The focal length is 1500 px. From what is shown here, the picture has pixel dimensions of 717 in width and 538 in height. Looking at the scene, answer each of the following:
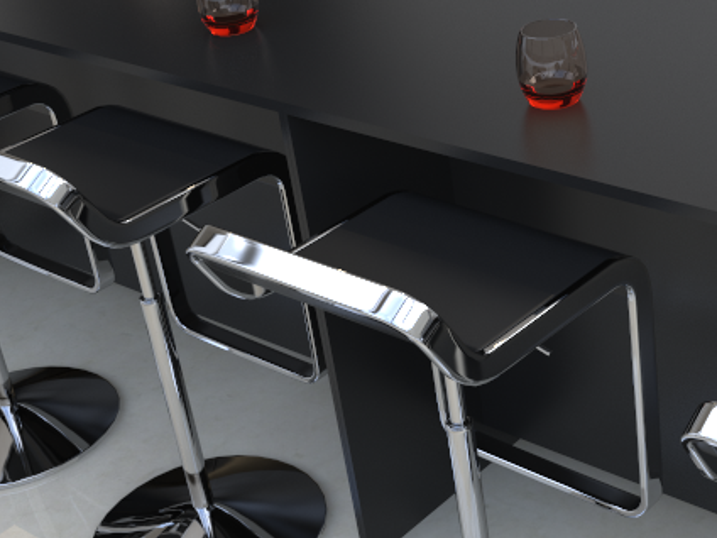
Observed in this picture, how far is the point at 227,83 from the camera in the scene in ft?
7.44

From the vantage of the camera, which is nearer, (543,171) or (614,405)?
(543,171)

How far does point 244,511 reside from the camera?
2678mm

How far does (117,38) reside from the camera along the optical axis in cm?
251

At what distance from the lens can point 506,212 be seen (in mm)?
2433

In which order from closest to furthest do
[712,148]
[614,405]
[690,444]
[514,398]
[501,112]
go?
[690,444]
[712,148]
[501,112]
[614,405]
[514,398]

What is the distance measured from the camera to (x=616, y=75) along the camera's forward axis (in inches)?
82.4

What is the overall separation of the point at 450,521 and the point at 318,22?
0.89m

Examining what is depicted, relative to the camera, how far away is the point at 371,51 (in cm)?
231

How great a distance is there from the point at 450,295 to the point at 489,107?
1.09 ft

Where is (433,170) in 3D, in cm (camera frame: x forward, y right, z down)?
(245, 12, -16)

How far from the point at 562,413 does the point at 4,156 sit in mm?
1017

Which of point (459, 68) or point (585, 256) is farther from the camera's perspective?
point (459, 68)

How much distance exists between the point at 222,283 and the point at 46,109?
102 cm

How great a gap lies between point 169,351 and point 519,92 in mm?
792

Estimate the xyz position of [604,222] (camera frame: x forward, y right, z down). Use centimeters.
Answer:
(229, 38, -7)

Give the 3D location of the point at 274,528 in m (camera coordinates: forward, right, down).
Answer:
(2.65, -0.14, 0.45)

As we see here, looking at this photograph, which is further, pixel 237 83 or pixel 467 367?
pixel 237 83

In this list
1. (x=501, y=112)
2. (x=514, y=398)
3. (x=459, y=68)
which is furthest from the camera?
(x=514, y=398)

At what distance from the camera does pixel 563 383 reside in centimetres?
252

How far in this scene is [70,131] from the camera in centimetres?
250

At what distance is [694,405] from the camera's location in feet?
7.63

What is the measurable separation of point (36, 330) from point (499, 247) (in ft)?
5.86
